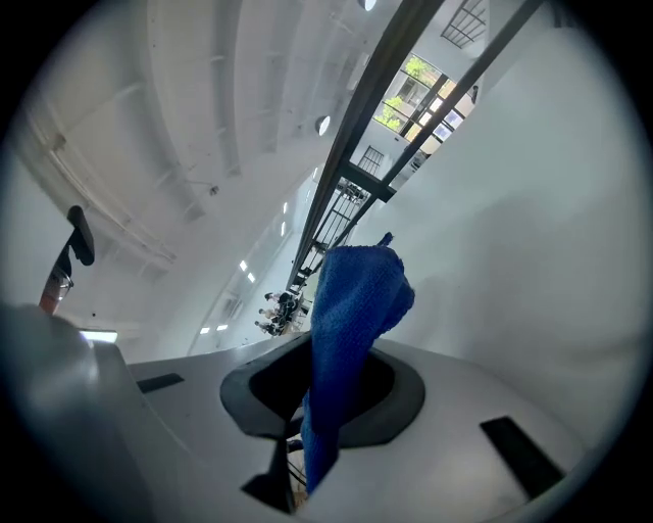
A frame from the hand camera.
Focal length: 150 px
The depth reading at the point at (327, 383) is 0.07 m.
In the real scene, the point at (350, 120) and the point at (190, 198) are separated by 3.47 m, point to point.
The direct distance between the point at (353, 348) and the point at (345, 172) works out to 0.64 m.
